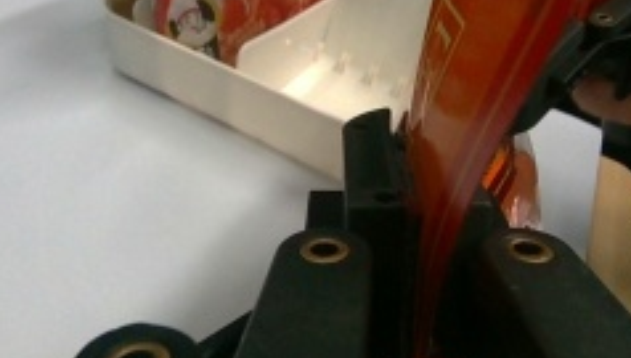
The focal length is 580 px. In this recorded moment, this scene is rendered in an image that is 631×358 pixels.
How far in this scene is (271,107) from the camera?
13.64 inches

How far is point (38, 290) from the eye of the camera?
0.271 m

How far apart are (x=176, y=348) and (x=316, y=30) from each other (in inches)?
15.45

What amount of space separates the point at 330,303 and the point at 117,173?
0.294 metres

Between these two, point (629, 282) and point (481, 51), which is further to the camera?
point (629, 282)

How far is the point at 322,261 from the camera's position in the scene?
0.233 feet

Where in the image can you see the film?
(441, 208)

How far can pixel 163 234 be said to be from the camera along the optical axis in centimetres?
30.8

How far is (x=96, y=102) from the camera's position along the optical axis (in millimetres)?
378

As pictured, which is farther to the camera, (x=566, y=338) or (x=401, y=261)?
(x=401, y=261)

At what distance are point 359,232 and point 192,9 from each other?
1.026 feet

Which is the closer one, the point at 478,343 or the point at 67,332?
the point at 478,343

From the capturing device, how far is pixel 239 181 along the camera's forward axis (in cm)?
35.0

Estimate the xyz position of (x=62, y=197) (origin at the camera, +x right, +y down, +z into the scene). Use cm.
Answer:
(-13.5, 1.0, 31.4)

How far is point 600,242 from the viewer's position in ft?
1.275

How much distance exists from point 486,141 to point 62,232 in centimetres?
27.7

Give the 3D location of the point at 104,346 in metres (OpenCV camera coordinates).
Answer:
(-0.021, 0.017, 0.061)

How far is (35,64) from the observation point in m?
0.396
